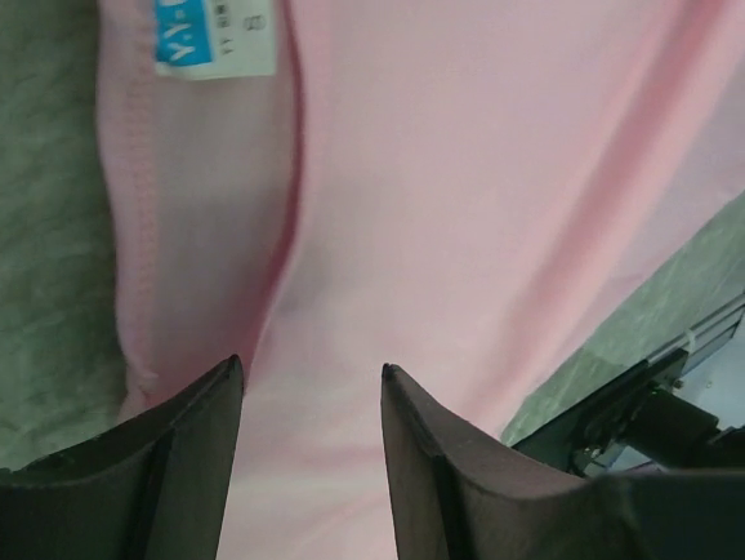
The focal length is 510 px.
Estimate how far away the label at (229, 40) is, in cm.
12.5
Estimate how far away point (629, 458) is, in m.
0.487
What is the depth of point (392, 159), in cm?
17.7
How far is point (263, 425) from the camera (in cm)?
19.6
